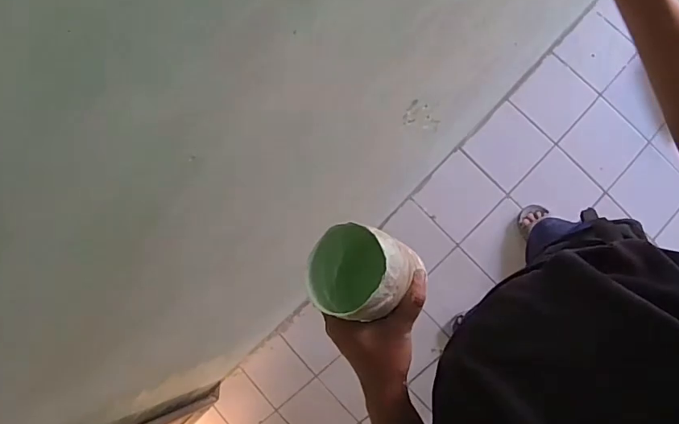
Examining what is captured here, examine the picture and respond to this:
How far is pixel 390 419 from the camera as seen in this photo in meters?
0.477

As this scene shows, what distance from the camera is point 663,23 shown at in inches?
12.91

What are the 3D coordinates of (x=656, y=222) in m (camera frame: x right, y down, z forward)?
(0.981, 0.056, 1.319)

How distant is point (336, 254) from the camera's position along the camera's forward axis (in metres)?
0.512

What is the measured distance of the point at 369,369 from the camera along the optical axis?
48.4cm

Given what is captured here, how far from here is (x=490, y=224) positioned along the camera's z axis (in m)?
1.445

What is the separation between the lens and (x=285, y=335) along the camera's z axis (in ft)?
5.440

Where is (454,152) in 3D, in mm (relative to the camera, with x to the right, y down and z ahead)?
(356, -183, 1509)

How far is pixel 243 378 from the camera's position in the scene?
1.712m

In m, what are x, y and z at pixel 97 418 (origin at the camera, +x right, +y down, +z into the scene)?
(-0.585, 0.507, 1.020)

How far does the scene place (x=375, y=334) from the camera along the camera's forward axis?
0.476m

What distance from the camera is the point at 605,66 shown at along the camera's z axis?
1323 millimetres
